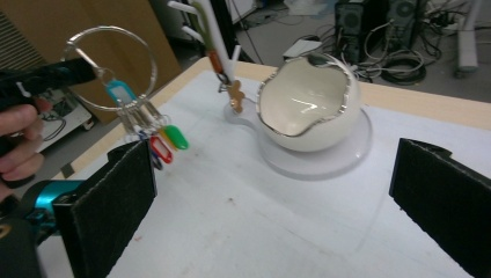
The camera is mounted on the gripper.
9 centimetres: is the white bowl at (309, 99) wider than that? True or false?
true
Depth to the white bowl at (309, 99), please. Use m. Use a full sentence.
The white bowl at (309, 99) sits 0.382 metres from the camera.
